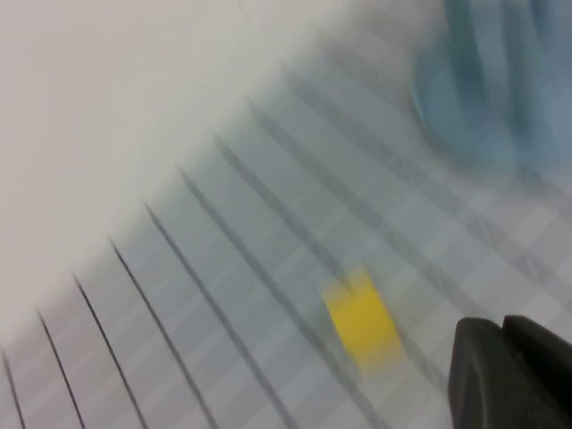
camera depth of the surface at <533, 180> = 44.4 cm
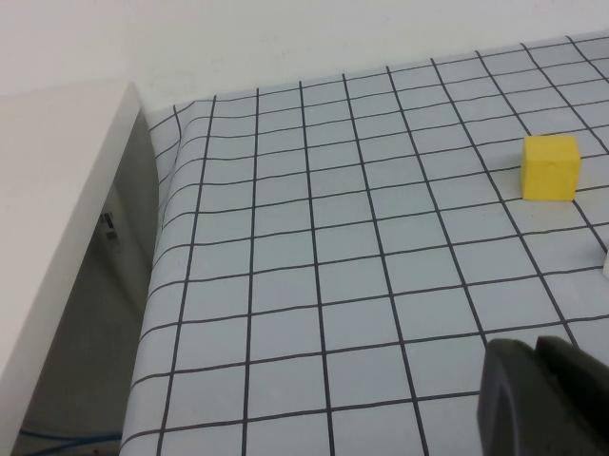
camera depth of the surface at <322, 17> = 67.7 cm
